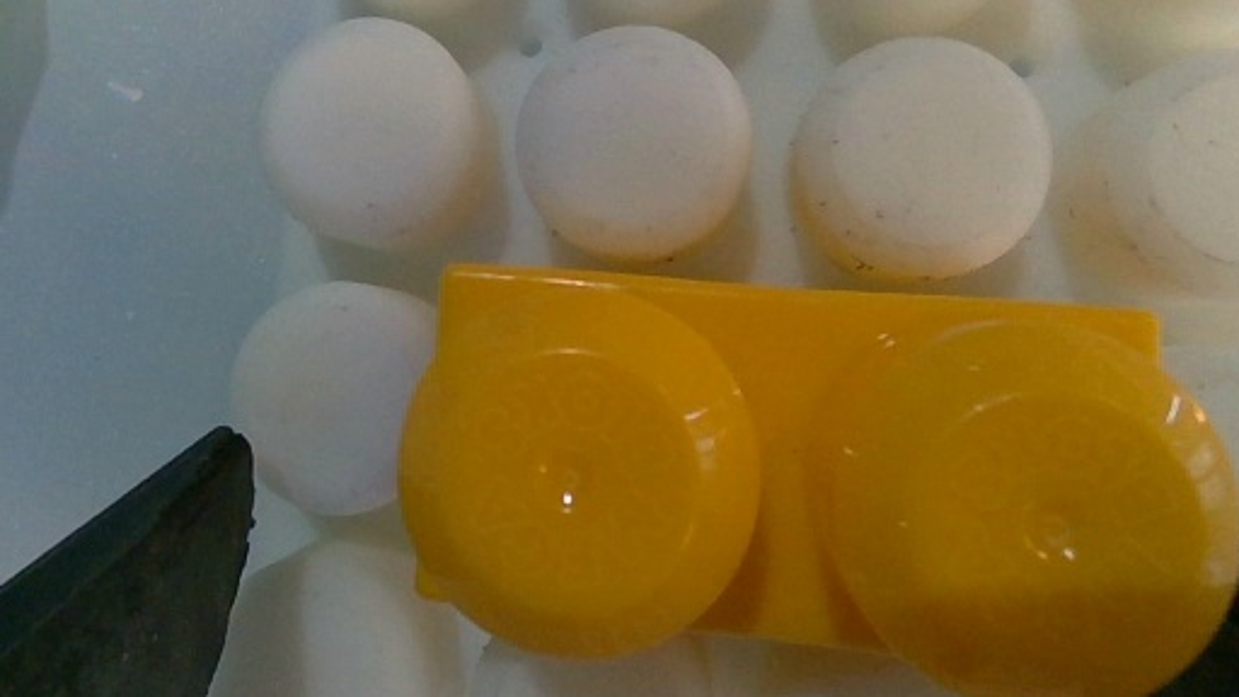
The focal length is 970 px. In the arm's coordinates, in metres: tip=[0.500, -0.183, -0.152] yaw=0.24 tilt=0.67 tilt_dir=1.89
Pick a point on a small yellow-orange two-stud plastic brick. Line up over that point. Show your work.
Small yellow-orange two-stud plastic brick: at (811, 490)
Spot straight below the gripper: (638, 471)
Error right in the picture: about 0.013 m
Error up in the picture: about 0.000 m
Picture right, in the arm's axes = (cos(yaw), sin(yaw)) = (cos(0.24), sin(0.24)) = (0.971, 0.238)
Picture up, in the arm's axes = (-sin(yaw), cos(yaw)) = (-0.238, 0.971)
Move = error right * picture right + error up * picture up = 0.013 * (0.971, 0.238) + 0.000 * (-0.238, 0.971) = (0.013, 0.003) m
Target = tip + move = (0.500, -0.183) + (0.013, 0.003) = (0.513, -0.180) m
Length of the move = sqrt(0.013^2 + 0.003^2) = 0.013 m
Lined up before moving (within 0.02 m)? 0.013 < 0.02, so yes
